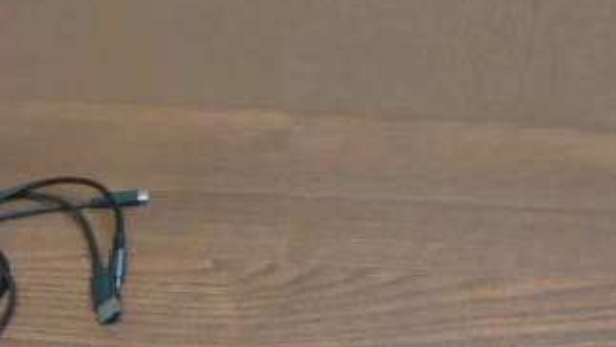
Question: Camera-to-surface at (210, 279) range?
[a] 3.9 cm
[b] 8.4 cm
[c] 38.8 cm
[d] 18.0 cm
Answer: [c] 38.8 cm

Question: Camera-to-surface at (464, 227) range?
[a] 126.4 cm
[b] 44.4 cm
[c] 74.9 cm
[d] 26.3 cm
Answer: [b] 44.4 cm

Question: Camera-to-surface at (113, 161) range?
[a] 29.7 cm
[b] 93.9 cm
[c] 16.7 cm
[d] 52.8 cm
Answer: [d] 52.8 cm

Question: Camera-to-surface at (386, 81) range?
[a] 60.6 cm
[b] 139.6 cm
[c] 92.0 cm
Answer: [a] 60.6 cm

